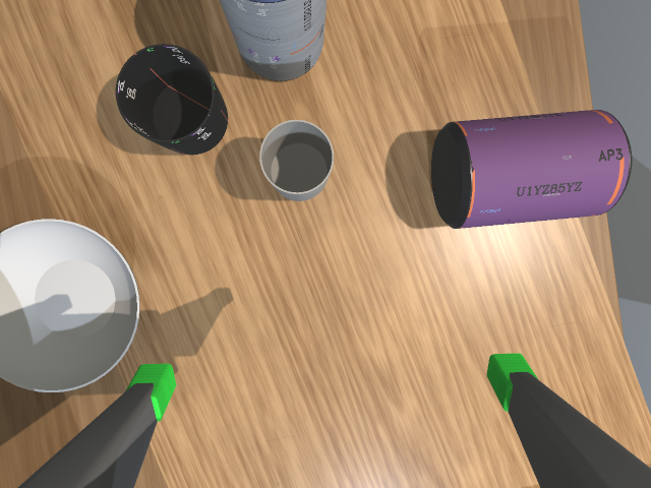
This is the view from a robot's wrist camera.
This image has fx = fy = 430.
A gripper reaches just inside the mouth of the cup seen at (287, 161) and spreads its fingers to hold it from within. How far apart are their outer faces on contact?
4 centimetres
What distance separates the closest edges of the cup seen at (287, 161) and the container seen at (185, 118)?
4 centimetres
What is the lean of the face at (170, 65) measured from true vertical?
2 deg
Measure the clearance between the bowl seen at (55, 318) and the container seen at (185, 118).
7 centimetres
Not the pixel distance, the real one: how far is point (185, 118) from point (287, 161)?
8 centimetres
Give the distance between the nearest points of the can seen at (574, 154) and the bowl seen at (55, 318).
22 centimetres
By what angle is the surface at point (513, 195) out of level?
30 deg
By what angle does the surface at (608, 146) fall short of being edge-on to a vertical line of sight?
80 deg
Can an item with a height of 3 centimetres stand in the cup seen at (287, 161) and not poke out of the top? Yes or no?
Yes
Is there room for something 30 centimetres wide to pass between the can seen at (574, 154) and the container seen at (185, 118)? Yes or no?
No
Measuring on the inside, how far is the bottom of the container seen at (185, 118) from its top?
6 centimetres
